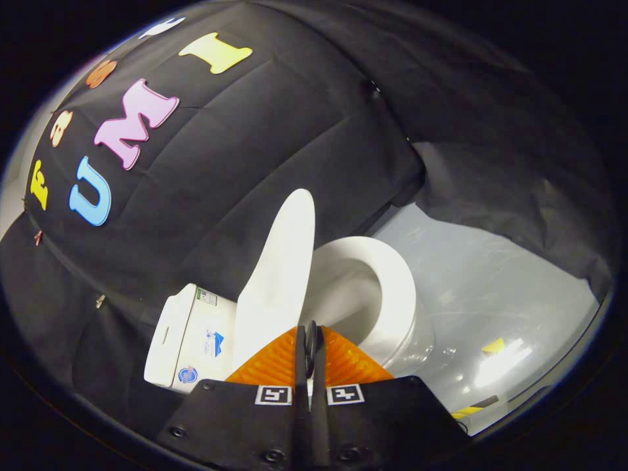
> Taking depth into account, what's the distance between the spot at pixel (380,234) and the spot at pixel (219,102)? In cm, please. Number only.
100.5
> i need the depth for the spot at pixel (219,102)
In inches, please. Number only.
21.1
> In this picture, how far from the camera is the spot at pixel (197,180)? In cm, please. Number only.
68.4
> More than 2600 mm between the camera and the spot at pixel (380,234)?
no
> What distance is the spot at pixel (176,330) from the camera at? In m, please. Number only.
0.388
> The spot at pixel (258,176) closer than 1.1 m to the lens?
yes
